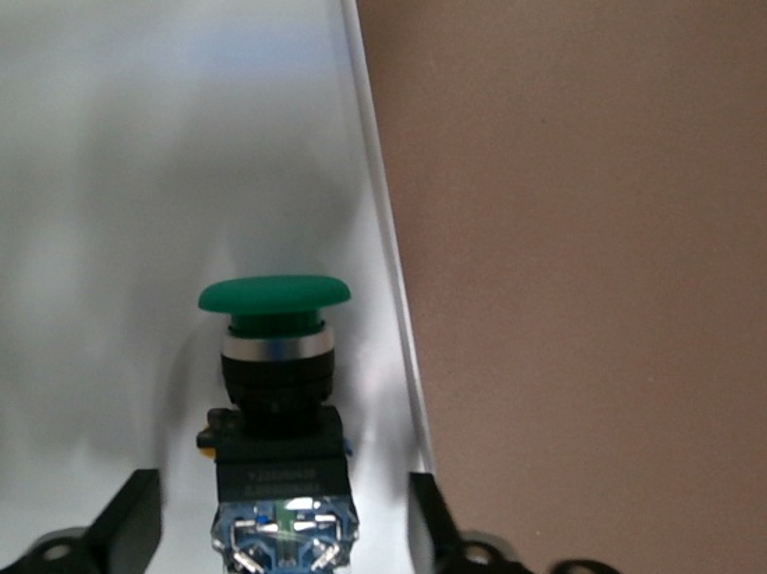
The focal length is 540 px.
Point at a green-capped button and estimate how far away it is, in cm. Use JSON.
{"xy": [269, 307], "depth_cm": 13.3}
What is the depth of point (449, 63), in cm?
23.2
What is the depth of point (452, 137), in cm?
23.4
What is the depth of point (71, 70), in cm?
16.0
